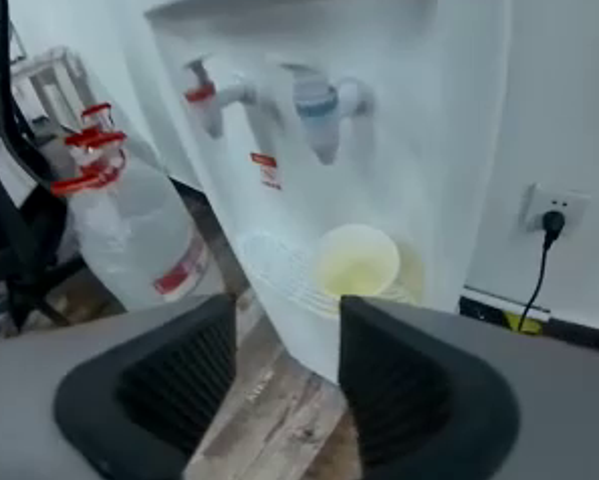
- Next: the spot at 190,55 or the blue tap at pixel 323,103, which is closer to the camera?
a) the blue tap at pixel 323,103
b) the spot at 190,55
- a
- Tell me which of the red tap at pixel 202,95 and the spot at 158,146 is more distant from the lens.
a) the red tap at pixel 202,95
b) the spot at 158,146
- b
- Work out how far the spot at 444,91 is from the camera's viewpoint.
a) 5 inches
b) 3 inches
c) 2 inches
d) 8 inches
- a
